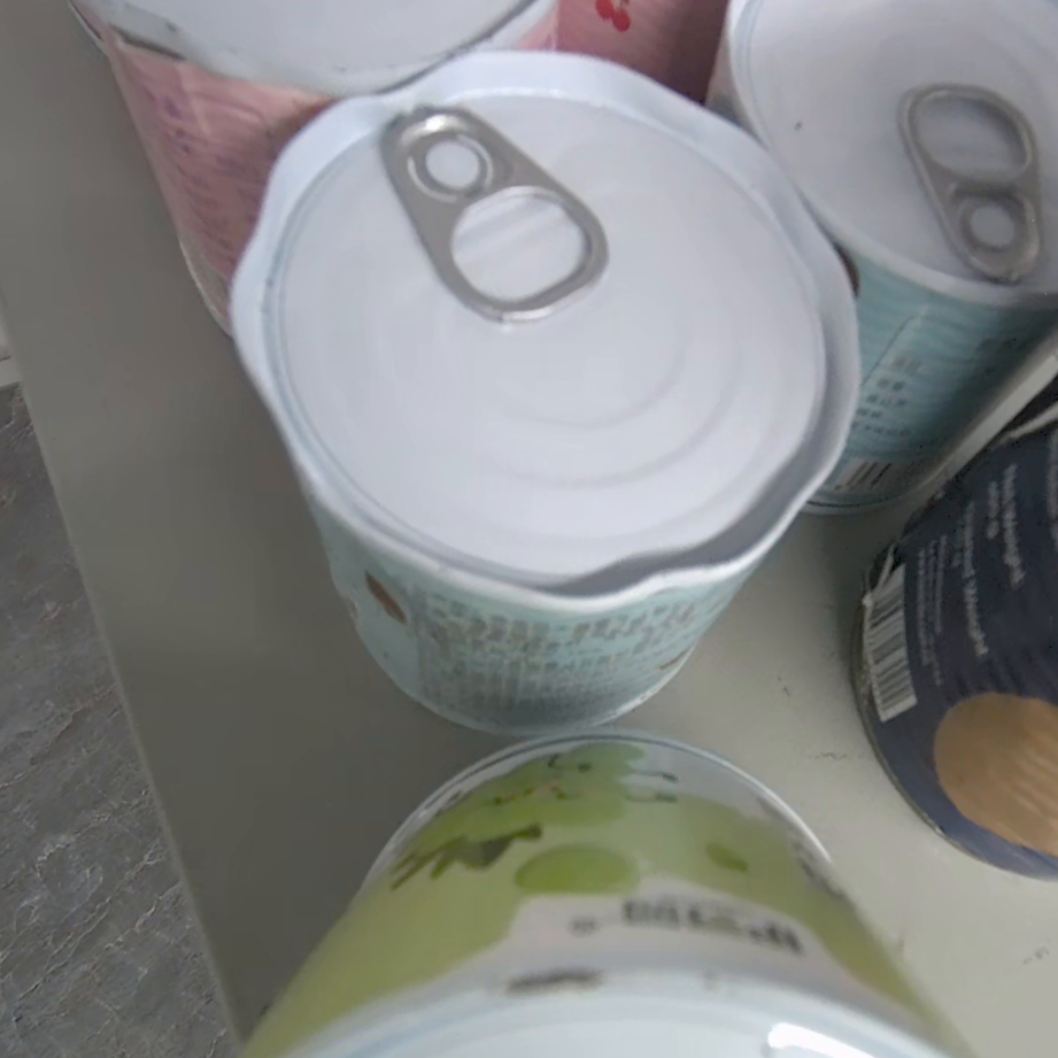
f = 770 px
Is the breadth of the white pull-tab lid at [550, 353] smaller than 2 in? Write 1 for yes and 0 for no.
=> 0
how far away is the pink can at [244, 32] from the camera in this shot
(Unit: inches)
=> 3.9
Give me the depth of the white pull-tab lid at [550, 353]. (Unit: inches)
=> 3.5
